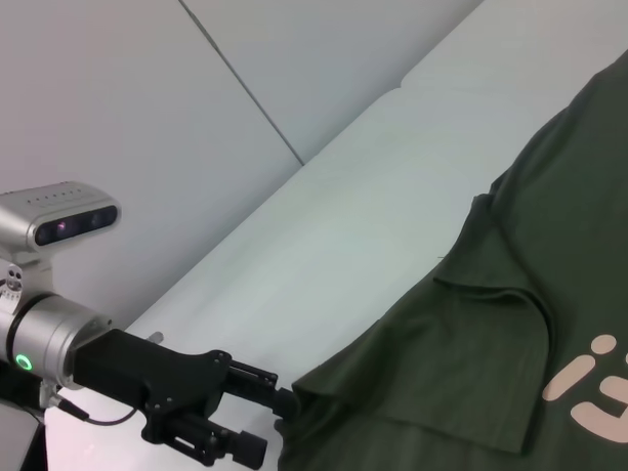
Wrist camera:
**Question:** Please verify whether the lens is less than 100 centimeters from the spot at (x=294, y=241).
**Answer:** yes

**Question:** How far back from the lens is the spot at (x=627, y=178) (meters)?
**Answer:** approx. 0.42 meters

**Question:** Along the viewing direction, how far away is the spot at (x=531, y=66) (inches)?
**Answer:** approx. 25 inches

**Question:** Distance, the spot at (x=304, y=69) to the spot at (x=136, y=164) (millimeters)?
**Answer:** approx. 240 millimeters

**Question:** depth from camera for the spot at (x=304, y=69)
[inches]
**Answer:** approx. 31 inches

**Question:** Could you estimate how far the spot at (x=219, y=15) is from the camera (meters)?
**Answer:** approx. 0.72 meters

